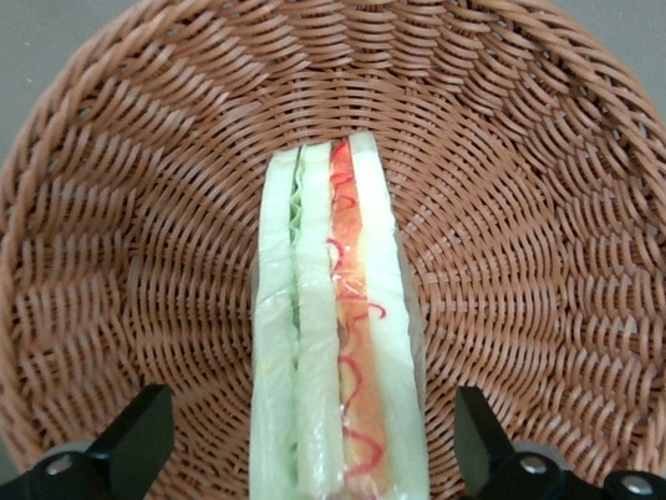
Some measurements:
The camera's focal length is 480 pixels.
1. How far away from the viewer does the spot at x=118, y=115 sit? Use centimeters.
20 centimeters
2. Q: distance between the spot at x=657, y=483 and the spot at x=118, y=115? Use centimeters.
21 centimeters
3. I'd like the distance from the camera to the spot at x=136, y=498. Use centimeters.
13 centimeters
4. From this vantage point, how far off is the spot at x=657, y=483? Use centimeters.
9 centimeters
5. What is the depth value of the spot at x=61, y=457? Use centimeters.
11 centimeters
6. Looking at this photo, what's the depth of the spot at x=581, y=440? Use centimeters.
22 centimeters
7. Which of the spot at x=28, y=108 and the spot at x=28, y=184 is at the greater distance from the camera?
the spot at x=28, y=108
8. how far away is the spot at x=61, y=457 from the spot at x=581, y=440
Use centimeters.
21 centimeters
